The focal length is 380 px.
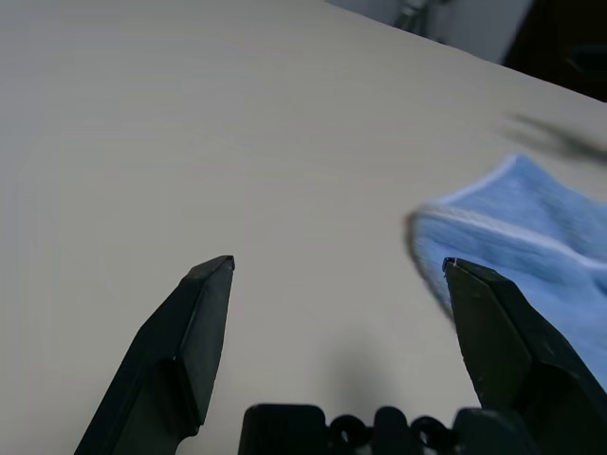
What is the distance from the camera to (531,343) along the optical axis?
75mm

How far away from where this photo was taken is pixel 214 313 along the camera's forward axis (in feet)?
0.321

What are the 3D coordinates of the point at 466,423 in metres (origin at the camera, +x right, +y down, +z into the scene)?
(0.027, 0.033, 0.062)

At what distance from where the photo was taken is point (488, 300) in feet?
0.300

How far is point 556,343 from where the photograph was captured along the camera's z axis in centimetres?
7.5

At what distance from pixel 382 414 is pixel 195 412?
4.1 centimetres

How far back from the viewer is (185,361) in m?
0.073

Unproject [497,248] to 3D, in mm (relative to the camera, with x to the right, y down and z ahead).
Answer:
(113, 11, 216)

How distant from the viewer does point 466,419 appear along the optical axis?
63 mm

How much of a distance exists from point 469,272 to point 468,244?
125 millimetres

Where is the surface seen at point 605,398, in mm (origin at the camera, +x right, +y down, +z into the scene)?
(53, 30, 65)

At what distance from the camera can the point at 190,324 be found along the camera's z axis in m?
0.080

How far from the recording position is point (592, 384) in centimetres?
6.7

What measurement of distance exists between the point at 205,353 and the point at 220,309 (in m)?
0.017

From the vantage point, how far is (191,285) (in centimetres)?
9.2
